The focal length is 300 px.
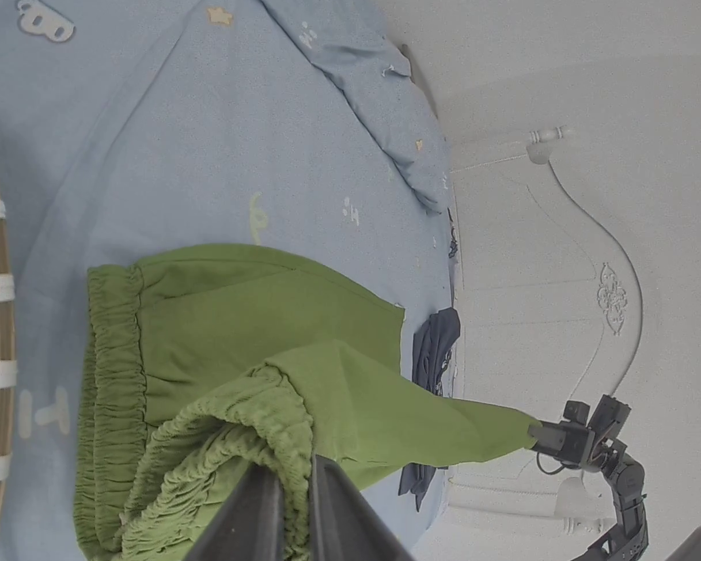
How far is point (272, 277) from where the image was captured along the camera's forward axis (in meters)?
0.263

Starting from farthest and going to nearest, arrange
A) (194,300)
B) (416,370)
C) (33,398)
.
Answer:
(416,370) → (194,300) → (33,398)

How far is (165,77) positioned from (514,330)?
108.2cm

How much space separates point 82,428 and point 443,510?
1065 millimetres

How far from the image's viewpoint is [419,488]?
1.960 ft

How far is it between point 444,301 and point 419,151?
0.475m

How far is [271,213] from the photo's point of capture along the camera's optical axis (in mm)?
284

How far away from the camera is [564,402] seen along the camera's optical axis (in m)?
0.790

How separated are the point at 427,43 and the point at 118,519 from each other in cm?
180.7

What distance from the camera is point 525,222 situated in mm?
1050

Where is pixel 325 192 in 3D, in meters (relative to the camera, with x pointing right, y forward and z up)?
(-0.030, 0.383, 0.116)

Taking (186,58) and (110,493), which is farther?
(186,58)

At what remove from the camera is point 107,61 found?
142 millimetres

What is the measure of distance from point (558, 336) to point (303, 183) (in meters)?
0.938

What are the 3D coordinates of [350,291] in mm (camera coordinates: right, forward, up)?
(0, 394, -14)

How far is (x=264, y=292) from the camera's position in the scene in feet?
0.820

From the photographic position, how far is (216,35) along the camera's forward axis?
0.239m

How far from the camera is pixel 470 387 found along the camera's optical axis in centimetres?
95.3

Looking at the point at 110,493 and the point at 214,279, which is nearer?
the point at 110,493

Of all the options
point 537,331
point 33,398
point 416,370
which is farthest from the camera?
point 537,331

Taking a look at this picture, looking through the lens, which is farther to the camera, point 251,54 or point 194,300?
point 251,54

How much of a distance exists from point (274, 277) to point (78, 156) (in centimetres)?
18.2

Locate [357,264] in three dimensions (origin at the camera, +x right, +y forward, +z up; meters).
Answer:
(0.011, 0.441, 0.023)
